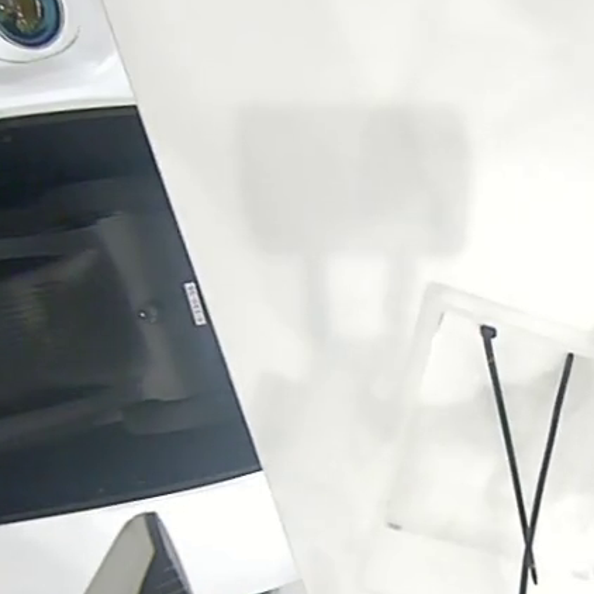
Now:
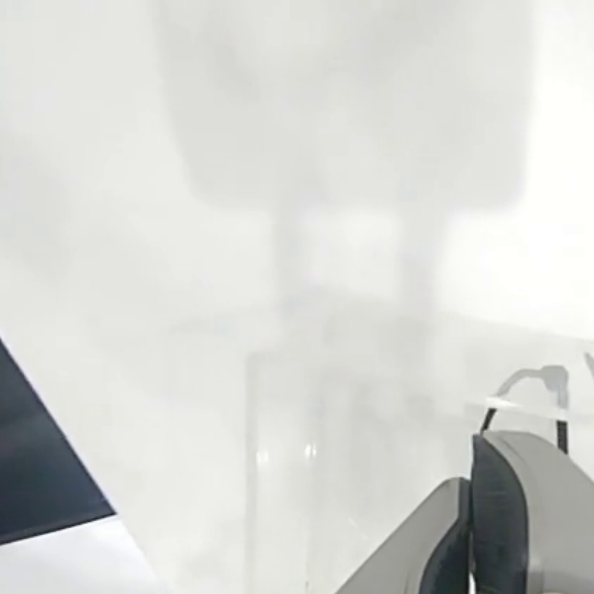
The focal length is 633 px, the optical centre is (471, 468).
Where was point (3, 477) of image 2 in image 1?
[13, 462]
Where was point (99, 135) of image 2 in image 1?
[307, 164]
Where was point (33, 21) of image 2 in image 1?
[284, 91]
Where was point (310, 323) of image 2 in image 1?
[422, 301]
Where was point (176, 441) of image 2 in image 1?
[307, 378]
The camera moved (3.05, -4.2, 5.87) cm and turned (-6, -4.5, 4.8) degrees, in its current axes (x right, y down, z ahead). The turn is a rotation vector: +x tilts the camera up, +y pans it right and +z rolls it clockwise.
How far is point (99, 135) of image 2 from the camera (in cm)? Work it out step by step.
In image 1: (307, 164)
Lens distortion: small
With the camera's turn undone = (307, 164) rotated by (6, 4.5, -4.8) degrees = (323, 98)
Disparity in x = 323 - 99 = 224 px
Pixels from centre = 323 - 471 = -148 px
Depth = (focal length × move right - pixels from centre × move ahead) / disparity = (633 × 3.05 - (-148) × 5.87) / 224 = (1930.65 - (-868.76)) / 224 = 2799.41 / 224 = 12.5 cm
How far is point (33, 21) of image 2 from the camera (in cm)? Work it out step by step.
In image 1: (284, 91)
Lens distortion: small
With the camera's turn undone = (284, 91) rotated by (6, 4.5, -4.8) degrees = (291, 21)
Disparity in x = 291 - 33 = 258 px
Pixels from centre = 291 - 471 = -180 px
Depth = (focal length × move right - pixels from centre × move ahead) / disparity = (633 × 3.05 - (-180) × 5.87) / 258 = (1930.65 - (-1056.6)) / 258 = 2987.25 / 258 = 11.6 cm
